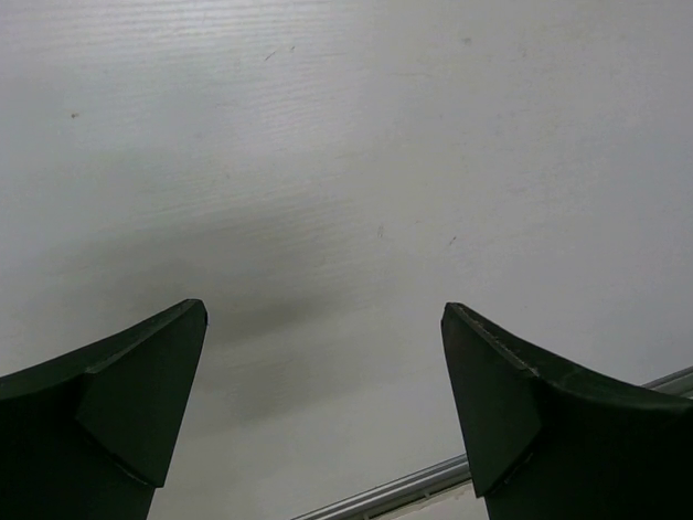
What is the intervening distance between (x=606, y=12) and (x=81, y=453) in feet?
1.109

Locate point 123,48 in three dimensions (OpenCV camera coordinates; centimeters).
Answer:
(-10.2, -9.7, 19.5)

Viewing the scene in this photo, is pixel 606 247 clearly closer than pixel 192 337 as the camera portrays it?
No

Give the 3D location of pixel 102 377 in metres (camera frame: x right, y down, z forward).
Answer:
(-0.049, 0.024, 0.086)

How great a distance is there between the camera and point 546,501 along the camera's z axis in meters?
0.077

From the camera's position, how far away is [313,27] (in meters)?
0.218

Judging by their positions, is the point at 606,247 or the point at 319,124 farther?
the point at 606,247

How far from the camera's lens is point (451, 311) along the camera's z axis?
0.139m

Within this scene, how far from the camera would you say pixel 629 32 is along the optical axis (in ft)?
0.906

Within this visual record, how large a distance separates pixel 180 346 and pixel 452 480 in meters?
0.307

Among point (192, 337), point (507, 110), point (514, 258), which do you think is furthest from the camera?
point (514, 258)

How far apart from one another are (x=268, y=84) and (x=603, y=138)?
22.7 cm

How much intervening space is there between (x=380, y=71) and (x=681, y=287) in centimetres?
32.3

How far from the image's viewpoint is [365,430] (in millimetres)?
308

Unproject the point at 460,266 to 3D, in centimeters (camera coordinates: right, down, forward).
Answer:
(7.6, 0.4, 29.1)

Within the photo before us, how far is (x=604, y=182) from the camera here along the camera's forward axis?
30.7 centimetres

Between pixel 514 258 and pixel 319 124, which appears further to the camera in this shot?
pixel 514 258

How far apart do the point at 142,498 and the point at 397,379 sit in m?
0.219

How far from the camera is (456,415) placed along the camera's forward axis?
33.3 centimetres

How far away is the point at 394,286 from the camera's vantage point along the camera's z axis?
0.915ft

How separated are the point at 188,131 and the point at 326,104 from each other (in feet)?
0.239

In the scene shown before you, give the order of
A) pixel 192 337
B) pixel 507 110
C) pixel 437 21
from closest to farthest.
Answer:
1. pixel 192 337
2. pixel 437 21
3. pixel 507 110

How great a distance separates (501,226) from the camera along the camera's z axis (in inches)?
11.47
